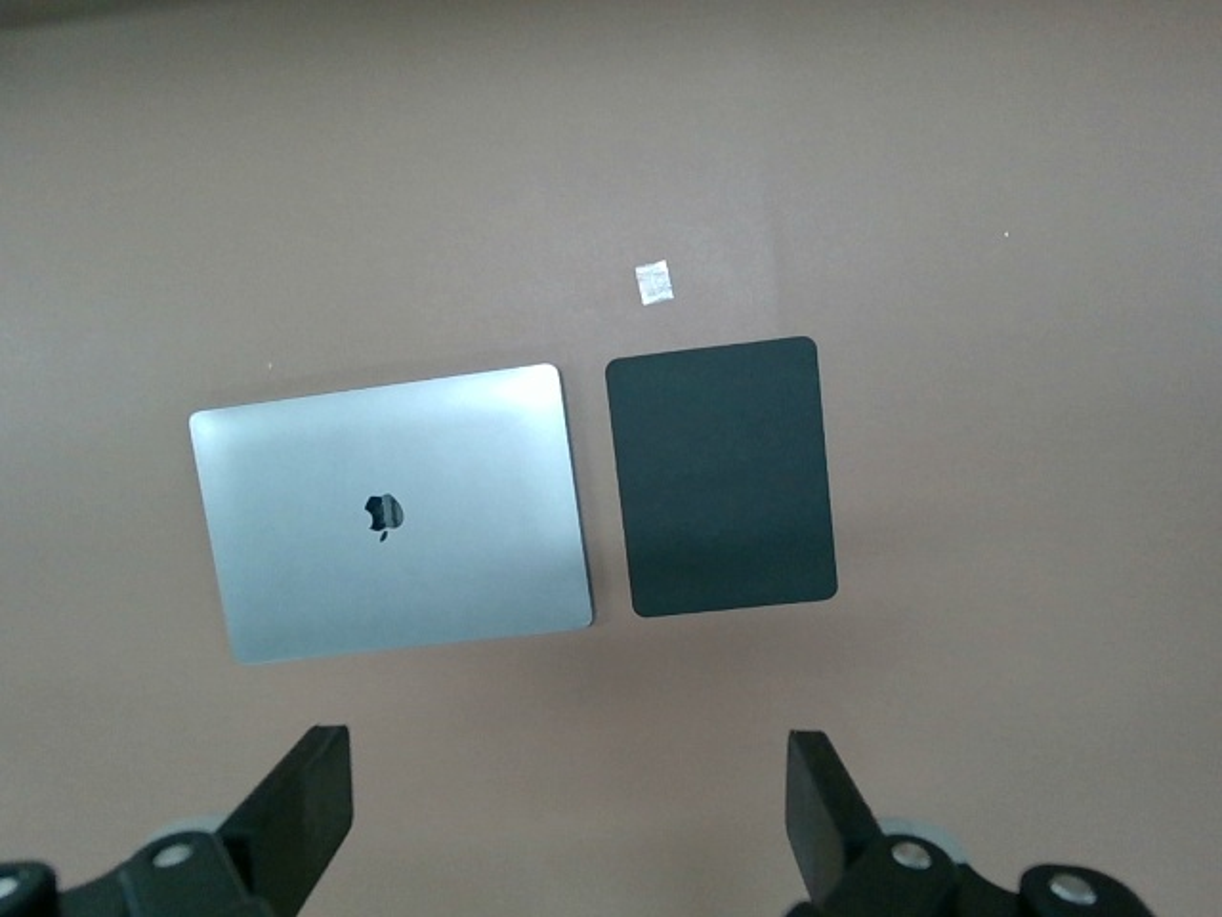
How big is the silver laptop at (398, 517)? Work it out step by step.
True size ≈ 30.4 cm
Edge pixels: (211, 543), (575, 494)
Size in pixels = √((575 − 211)² + (543 − 494)²) = 367 px
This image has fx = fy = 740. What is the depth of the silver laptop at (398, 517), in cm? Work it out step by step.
Depth = focal length × true size ÷ size in pixels = 740 × 30.4 ÷ 367 = 61.3 cm
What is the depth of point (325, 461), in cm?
58.8
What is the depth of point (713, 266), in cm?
56.1
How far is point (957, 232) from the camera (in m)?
0.547
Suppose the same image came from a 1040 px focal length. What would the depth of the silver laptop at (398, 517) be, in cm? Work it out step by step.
Depth = focal length × true size ÷ size in pixels = 1040 × 30.4 ÷ 367 = 86.1 cm
